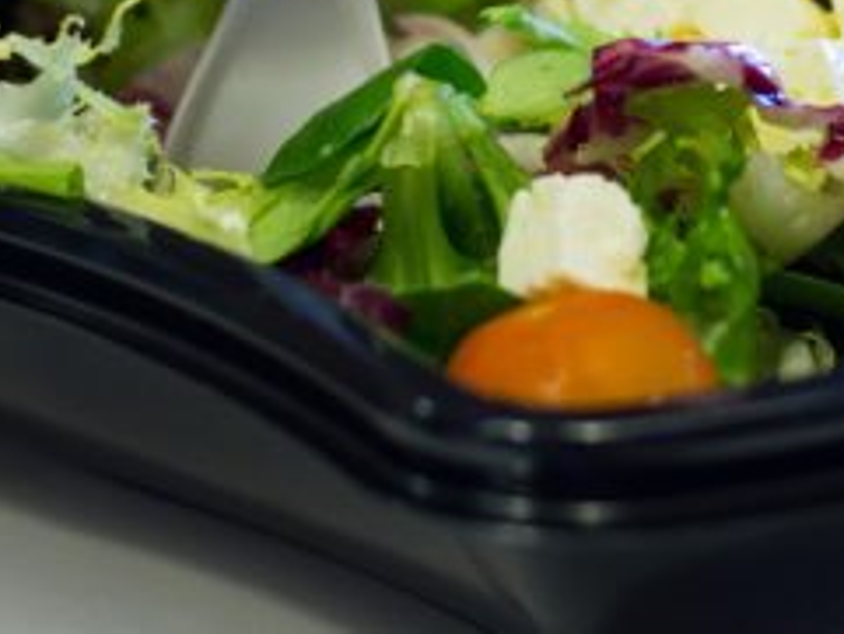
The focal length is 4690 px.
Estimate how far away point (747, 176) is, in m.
0.48
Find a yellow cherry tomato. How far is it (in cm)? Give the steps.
Pixel: (583, 352)
Edges: (450, 359), (705, 355)
Apparent size = √((705 - 450)² + (359 - 355)²) = 255 px
Actual size ≈ 2.5 cm
Depth = focal length · actual size / apparent size = 4690 · 2.5 / 255 = 46.0 cm
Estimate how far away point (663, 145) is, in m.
0.49
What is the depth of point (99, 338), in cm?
46.2
